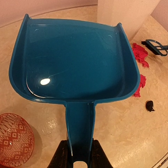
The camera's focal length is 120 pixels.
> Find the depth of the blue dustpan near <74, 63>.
around 11.8 centimeters
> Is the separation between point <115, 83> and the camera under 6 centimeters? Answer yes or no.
no
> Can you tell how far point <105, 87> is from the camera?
around 11.6 centimeters
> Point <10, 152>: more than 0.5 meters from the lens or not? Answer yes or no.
no
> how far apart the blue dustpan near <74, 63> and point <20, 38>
around 5.8 centimeters
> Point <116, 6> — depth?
around 29.8 centimeters
